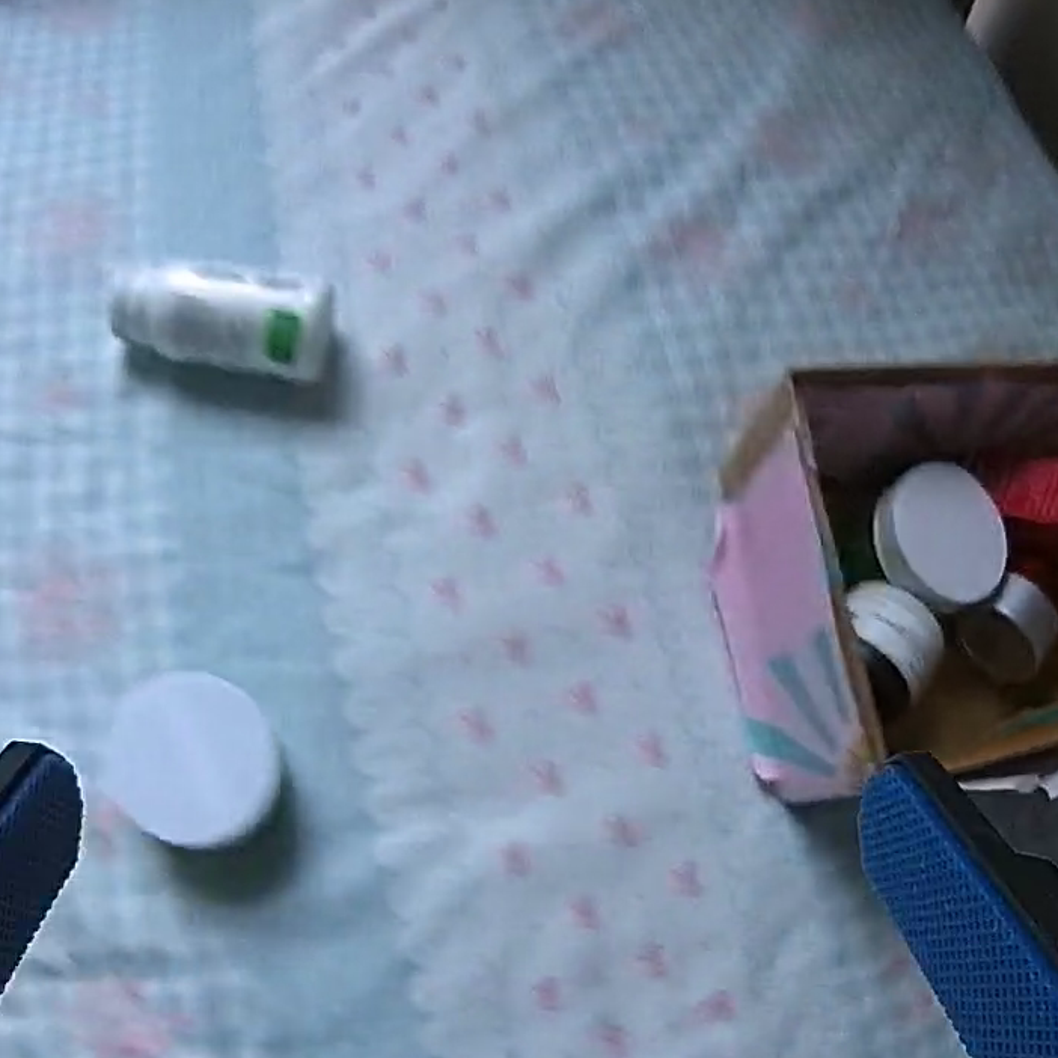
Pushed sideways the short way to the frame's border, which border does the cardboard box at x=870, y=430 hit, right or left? right
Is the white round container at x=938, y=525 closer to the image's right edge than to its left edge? yes
